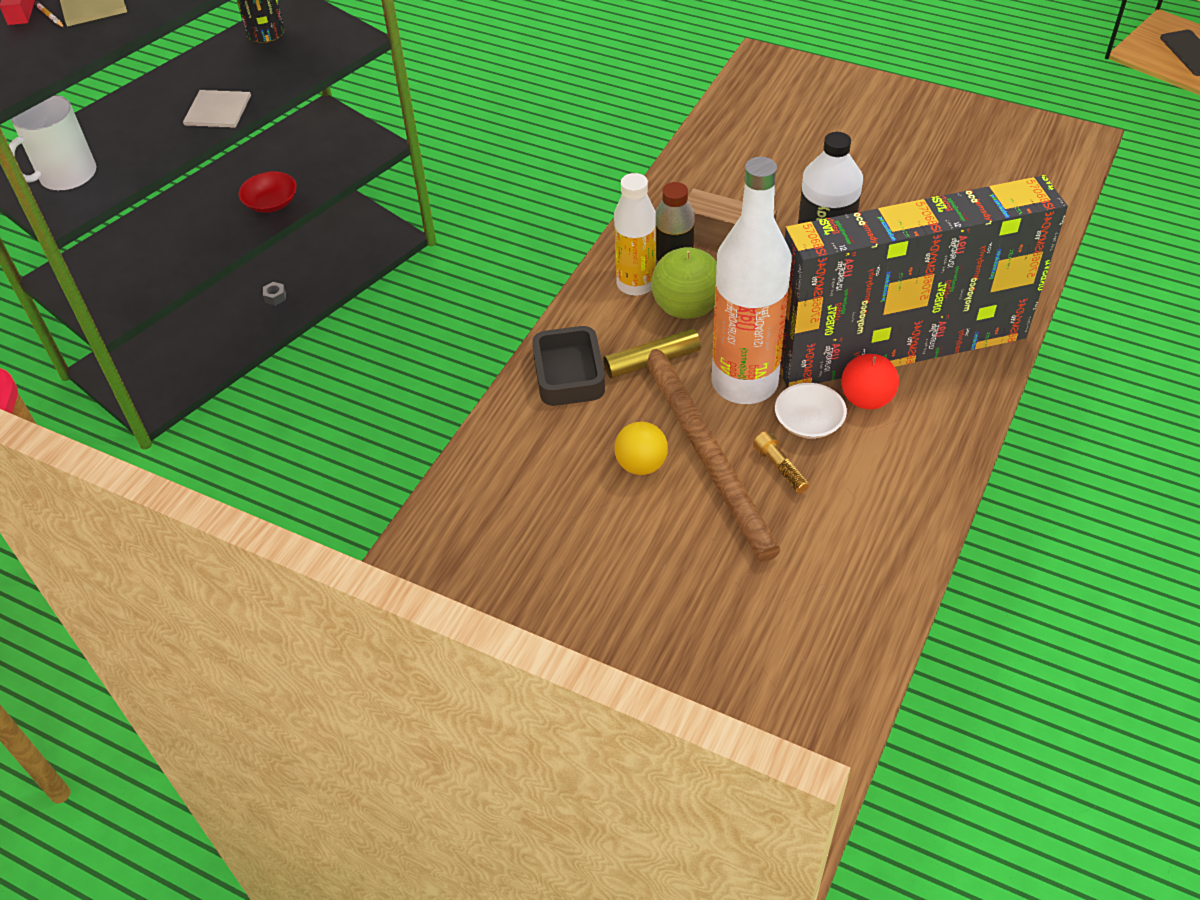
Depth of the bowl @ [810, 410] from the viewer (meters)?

About 1.42 meters from the camera.

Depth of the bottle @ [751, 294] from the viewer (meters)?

About 1.31 meters from the camera.

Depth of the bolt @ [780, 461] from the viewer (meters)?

About 1.36 meters from the camera.

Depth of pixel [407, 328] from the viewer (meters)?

About 2.39 meters from the camera.

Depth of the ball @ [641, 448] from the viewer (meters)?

About 1.34 meters from the camera.

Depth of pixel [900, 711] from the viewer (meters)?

About 1.86 meters from the camera.

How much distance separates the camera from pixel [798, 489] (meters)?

1.34 meters or so.

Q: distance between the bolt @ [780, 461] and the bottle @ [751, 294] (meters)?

Somewhere around 0.18 meters.

